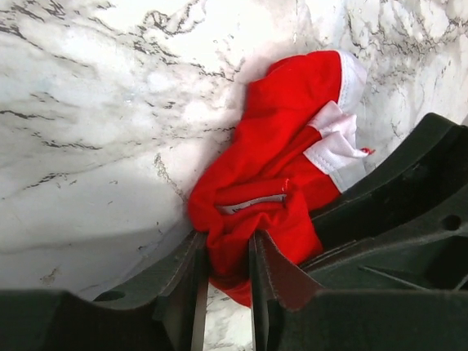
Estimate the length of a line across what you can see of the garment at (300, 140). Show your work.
Real span ≈ 13.2 cm
Opposite edges: (222, 289), (346, 53)
Span in the image = √((346 − 222)² + (289 − 53)²) = 267 px
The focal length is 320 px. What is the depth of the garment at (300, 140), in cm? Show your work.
Distance from the camera = focal length × real span ÷ span in the image = 320 × 13.2 ÷ 267 = 15.8 cm
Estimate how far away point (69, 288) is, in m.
0.12
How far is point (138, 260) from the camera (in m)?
0.13
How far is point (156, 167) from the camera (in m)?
0.13
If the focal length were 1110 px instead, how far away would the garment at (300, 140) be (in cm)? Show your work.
Distance from the camera = focal length × real span ÷ span in the image = 1110 × 13.2 ÷ 267 = 54.9 cm
